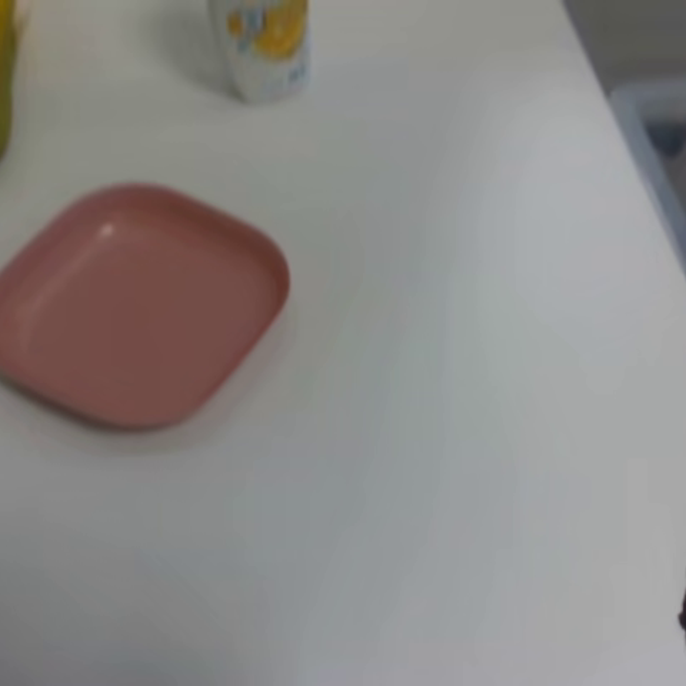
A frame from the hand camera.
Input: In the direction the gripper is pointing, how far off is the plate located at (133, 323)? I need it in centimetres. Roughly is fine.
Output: 32
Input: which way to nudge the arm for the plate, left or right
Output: left
